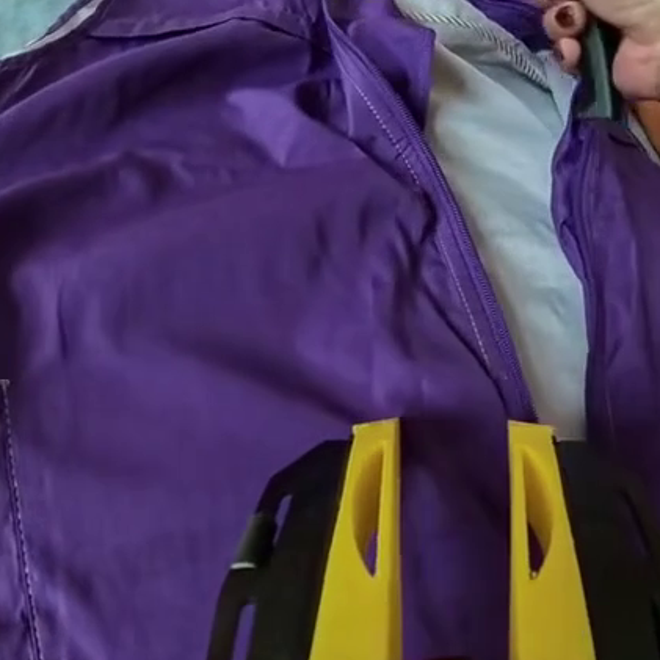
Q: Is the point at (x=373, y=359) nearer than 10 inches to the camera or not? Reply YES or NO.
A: YES
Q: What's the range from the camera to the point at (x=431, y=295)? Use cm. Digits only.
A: 19.8
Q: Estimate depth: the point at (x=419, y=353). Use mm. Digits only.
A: 179
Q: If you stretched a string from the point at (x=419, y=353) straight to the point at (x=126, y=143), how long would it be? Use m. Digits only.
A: 0.184
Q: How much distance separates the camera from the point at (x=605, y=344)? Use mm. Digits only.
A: 203
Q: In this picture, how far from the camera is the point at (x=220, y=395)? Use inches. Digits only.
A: 6.1
